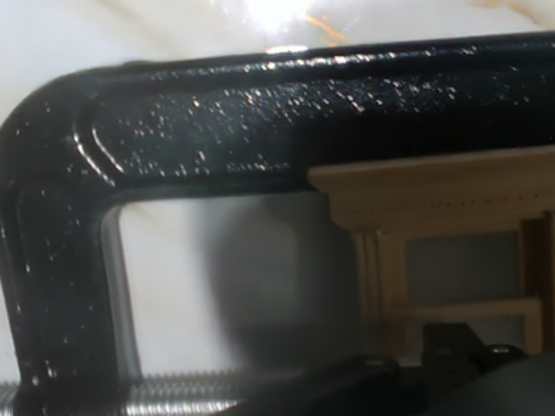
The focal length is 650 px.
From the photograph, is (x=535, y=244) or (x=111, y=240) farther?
(x=111, y=240)

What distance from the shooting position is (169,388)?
0.801 ft

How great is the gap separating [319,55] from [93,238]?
9.7 cm

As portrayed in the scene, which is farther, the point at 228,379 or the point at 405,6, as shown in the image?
the point at 228,379

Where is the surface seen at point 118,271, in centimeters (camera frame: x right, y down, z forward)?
(-5.6, 2.3, 23.8)

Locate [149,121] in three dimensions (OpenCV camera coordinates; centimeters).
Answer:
(-4.1, -2.8, 21.6)

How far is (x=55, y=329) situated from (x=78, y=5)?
0.363 ft

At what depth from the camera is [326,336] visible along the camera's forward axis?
9.66 inches

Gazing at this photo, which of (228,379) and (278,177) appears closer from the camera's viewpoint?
(278,177)

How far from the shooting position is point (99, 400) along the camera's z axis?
0.771 feet

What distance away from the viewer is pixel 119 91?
21.4 cm

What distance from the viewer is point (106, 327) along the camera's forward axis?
0.235 metres

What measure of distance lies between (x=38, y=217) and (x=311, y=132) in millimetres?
96

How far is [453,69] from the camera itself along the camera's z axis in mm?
204

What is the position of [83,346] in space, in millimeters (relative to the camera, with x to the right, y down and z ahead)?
(-67, 48, 237)

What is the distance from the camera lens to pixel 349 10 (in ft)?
0.702

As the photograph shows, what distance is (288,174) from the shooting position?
217 millimetres

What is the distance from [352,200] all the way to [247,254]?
55 millimetres

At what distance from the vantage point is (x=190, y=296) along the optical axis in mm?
245

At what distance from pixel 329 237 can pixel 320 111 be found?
4.9 cm
